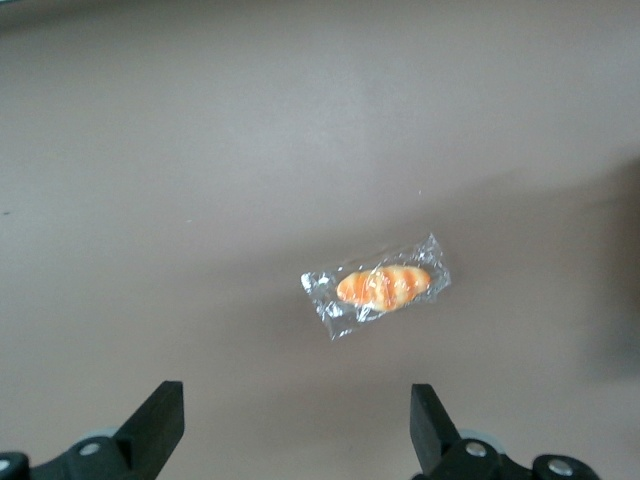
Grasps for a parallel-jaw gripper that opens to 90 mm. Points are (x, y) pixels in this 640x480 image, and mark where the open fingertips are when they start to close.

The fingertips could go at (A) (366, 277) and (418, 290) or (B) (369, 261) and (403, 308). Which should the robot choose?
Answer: B

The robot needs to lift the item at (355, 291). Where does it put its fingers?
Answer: [[373, 258], [395, 311]]

